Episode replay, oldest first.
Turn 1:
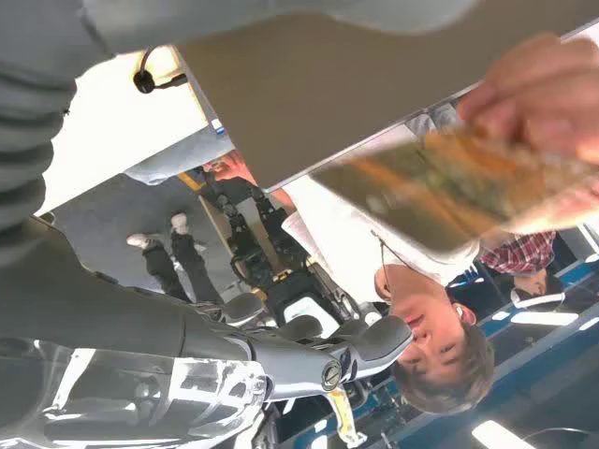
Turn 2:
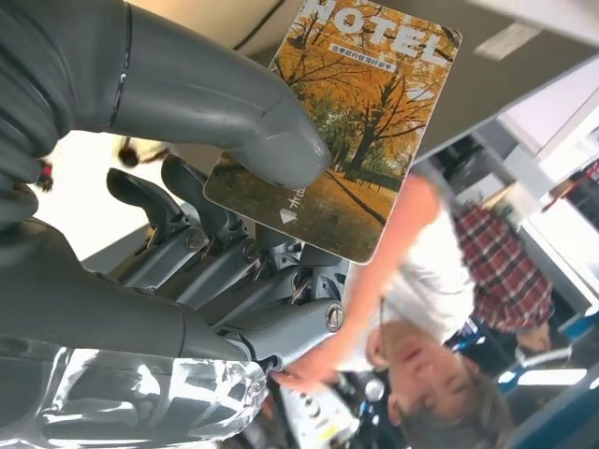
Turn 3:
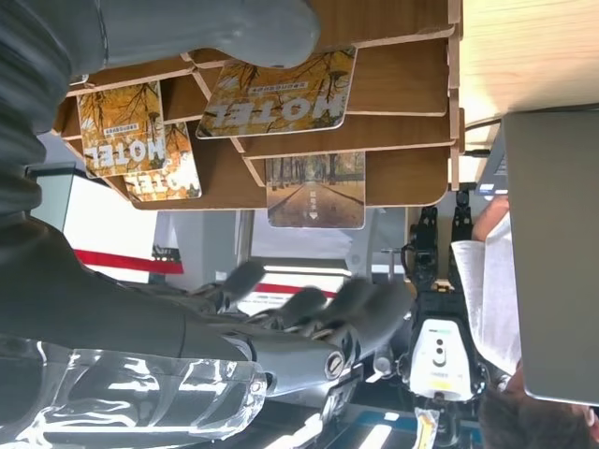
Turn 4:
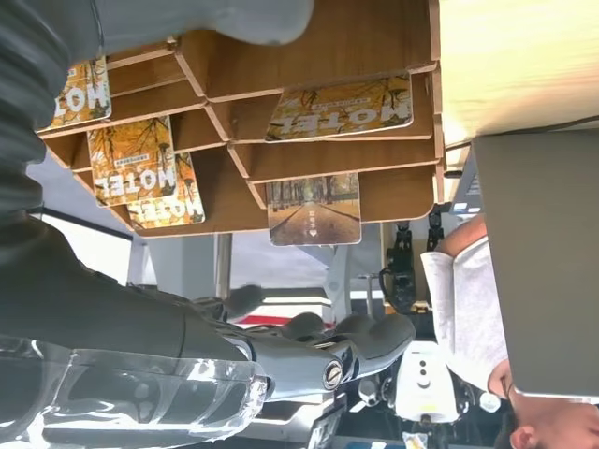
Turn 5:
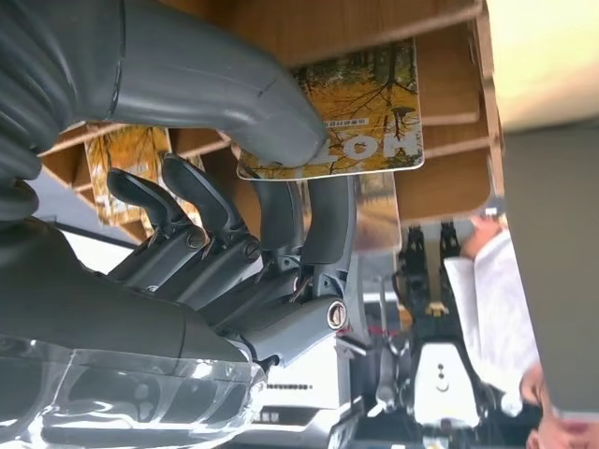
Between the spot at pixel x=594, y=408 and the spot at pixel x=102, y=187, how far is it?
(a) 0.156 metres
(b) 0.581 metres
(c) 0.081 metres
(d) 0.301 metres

(d)

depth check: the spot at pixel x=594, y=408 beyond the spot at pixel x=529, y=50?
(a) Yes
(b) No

(b)

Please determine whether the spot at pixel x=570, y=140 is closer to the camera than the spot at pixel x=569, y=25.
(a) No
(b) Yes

(a)

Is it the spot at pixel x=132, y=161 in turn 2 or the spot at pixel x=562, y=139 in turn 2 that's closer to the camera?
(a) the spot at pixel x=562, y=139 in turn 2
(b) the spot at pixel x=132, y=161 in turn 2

(b)

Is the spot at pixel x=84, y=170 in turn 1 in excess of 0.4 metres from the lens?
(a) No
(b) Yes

(b)

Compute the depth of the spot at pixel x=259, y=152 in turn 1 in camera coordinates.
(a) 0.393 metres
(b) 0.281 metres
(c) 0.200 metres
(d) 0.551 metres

(b)

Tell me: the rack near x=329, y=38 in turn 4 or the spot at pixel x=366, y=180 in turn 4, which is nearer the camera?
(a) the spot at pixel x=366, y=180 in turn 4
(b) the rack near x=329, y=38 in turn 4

(b)

